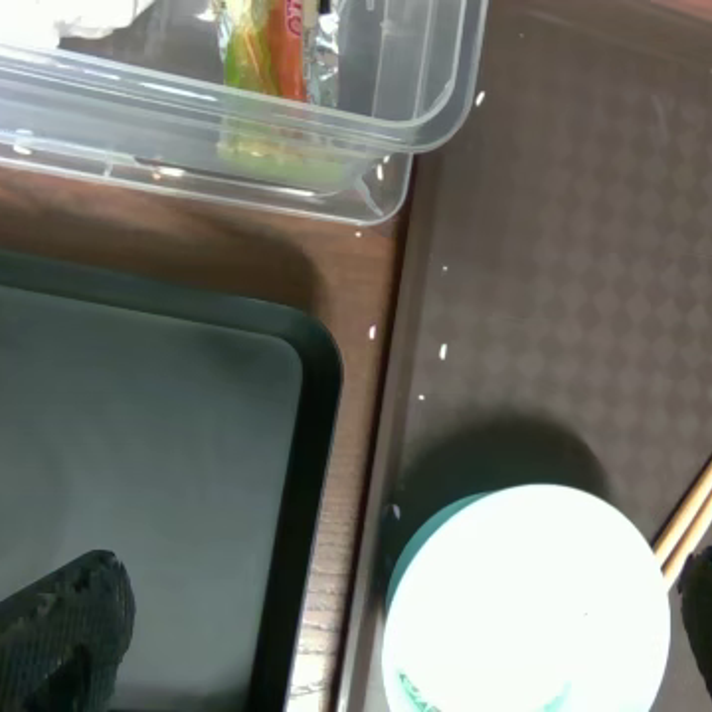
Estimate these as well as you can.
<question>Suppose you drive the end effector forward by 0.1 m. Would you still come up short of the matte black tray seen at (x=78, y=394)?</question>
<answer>Yes</answer>
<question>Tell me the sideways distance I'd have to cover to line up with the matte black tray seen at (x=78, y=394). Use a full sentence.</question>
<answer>The left-right offset of the matte black tray seen at (x=78, y=394) with respect to the end effector is 0.125 m to the left.</answer>
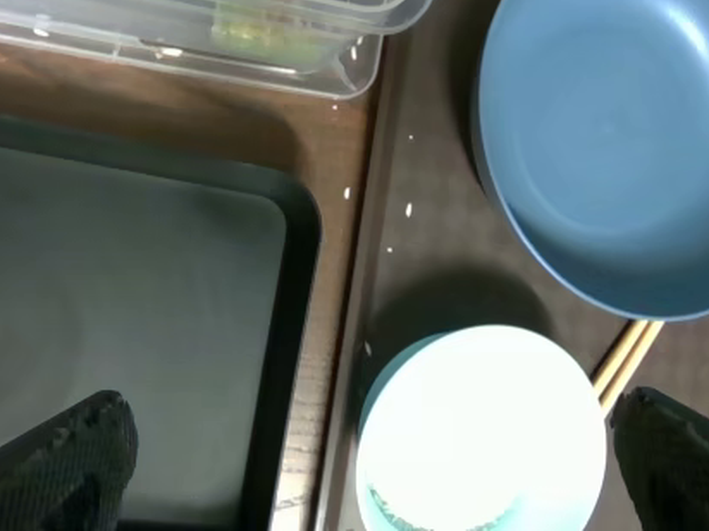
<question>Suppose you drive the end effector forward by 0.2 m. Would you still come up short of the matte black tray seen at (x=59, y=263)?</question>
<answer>No</answer>
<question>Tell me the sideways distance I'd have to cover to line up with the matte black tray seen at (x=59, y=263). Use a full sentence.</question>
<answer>The left-right offset of the matte black tray seen at (x=59, y=263) with respect to the end effector is 0.136 m to the left.</answer>
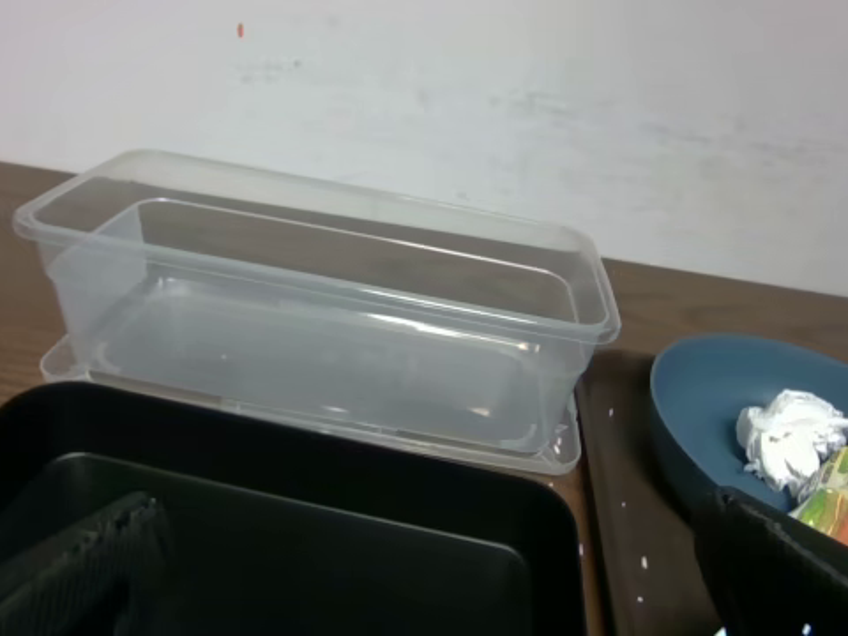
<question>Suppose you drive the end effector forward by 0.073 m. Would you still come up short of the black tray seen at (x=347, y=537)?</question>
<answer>Yes</answer>
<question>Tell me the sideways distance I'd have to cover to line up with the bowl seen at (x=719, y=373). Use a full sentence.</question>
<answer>The left-right offset of the bowl with respect to the end effector is 0.203 m to the right.</answer>
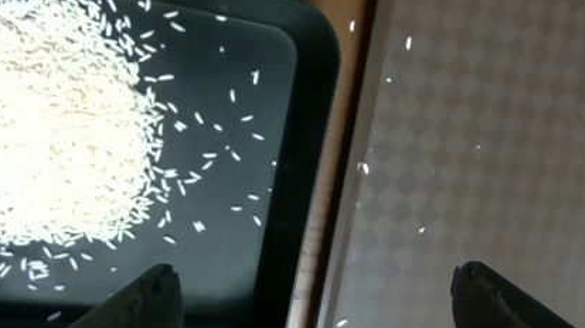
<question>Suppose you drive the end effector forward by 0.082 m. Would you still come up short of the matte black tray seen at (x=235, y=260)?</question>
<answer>Yes</answer>
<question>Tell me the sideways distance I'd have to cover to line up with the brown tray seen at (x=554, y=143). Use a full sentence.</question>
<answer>The left-right offset of the brown tray seen at (x=554, y=143) with respect to the end effector is 0.152 m to the right.</answer>
